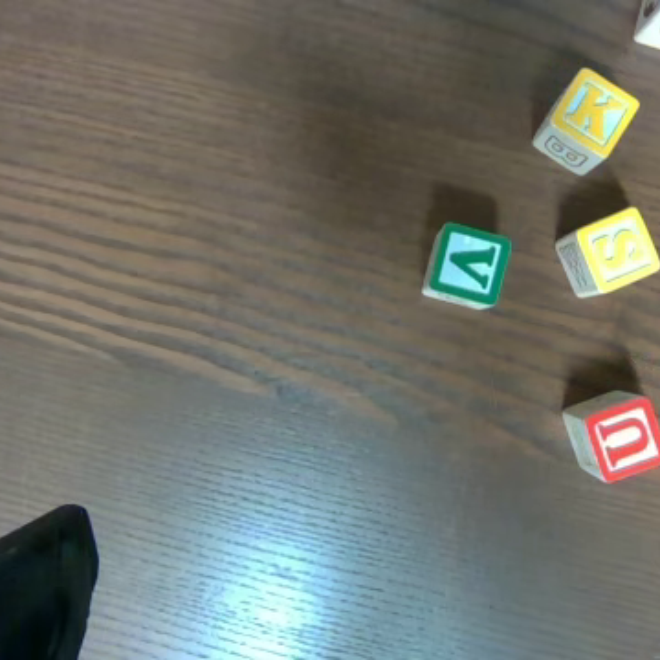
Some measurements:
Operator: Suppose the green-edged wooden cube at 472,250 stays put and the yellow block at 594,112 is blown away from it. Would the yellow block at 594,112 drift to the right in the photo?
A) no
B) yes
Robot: B
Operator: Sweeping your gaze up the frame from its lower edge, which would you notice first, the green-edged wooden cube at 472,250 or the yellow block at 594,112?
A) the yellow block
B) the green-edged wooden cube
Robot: B
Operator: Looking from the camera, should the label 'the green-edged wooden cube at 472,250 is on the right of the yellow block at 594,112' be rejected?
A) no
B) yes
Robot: B
